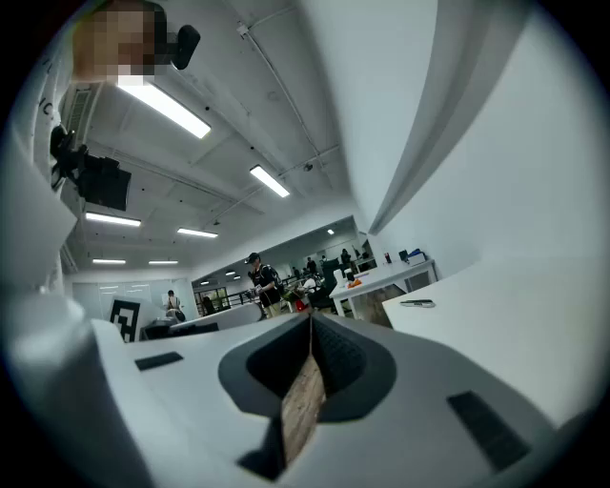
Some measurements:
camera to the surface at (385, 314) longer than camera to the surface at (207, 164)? No.
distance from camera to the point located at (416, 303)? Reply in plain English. It's roughly 0.47 m from the lens.
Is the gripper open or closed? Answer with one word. Open
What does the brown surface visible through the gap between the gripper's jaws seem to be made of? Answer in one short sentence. It seems to be made of wood or a wood-look material.
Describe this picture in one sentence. A fisheye view from a gripper shows a bright room with white walls, long ceiling lights, white tables and several people in the background.
